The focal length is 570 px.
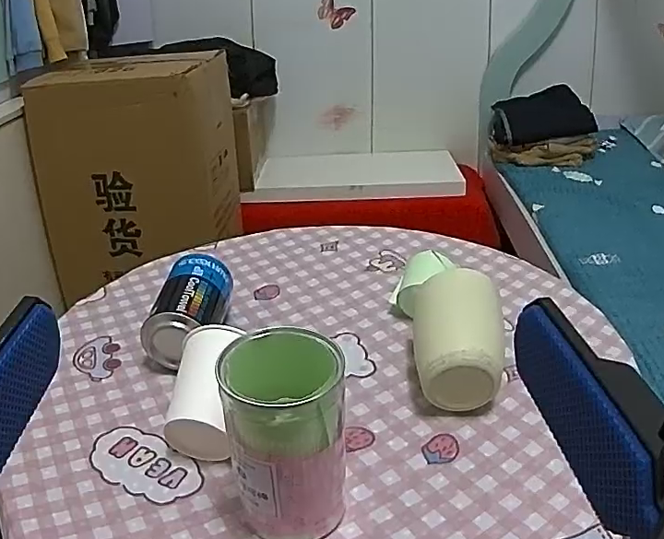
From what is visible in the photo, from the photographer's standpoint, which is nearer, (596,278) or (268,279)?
(268,279)

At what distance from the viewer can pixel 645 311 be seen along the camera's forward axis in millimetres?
975

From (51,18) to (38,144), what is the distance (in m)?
0.34

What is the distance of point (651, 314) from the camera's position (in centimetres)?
96.5

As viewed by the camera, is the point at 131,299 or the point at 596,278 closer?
the point at 131,299

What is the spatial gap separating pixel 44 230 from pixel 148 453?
110.9 cm

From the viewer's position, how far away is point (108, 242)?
1.32m

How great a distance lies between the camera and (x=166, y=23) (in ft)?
5.58

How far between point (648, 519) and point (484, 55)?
74.44 inches

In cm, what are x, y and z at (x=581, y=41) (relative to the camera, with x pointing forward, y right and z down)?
(170.2, 87.3, -72.9)

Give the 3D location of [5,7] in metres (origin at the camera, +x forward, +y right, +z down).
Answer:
(1.149, -0.823, -0.626)

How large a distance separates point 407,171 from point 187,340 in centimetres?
139.6

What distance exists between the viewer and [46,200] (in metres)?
1.27

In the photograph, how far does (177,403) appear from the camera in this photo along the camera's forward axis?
38.9 centimetres

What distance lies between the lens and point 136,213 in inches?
50.13

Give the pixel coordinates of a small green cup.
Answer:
[420, 280]

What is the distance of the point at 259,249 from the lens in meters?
0.69

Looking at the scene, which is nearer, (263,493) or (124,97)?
(263,493)

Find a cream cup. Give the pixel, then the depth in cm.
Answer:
[459, 349], 41.1 cm
